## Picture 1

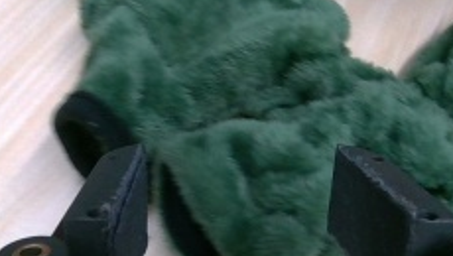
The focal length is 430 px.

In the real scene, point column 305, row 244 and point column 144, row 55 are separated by 87 mm, point to point.
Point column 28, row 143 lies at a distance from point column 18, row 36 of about 63 mm.
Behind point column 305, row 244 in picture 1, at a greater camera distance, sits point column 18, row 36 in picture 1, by 79 mm.
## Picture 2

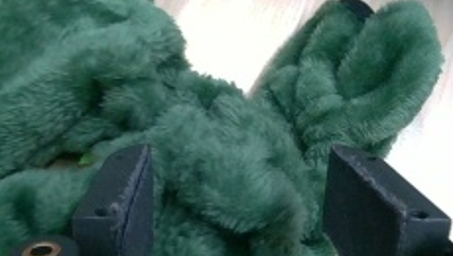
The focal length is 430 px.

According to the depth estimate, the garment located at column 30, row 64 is 141 mm from the camera.
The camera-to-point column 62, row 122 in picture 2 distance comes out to 136 mm.
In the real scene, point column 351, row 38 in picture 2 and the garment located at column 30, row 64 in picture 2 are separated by 126 mm, point to point.
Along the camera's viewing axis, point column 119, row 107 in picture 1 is 149 mm out.
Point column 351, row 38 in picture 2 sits 183 mm from the camera.
